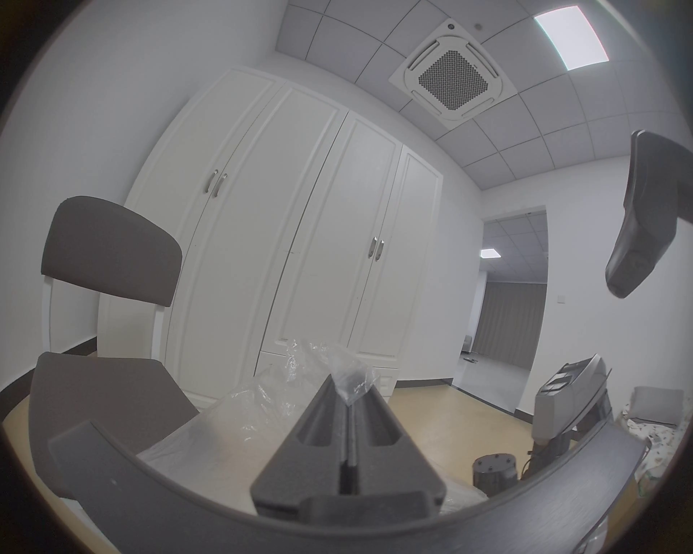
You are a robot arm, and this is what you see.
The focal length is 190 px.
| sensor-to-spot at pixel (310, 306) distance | 0.81 m. |
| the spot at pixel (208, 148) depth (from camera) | 0.59 m. |
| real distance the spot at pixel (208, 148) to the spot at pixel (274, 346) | 0.92 m. |
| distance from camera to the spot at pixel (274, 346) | 0.75 m. |
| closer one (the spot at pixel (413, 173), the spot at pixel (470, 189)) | The spot at pixel (413, 173). |
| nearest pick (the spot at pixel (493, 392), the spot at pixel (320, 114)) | The spot at pixel (320, 114). |
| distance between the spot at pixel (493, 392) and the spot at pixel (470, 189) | 2.98 m. |
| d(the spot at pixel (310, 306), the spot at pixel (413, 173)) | 1.00 m. |
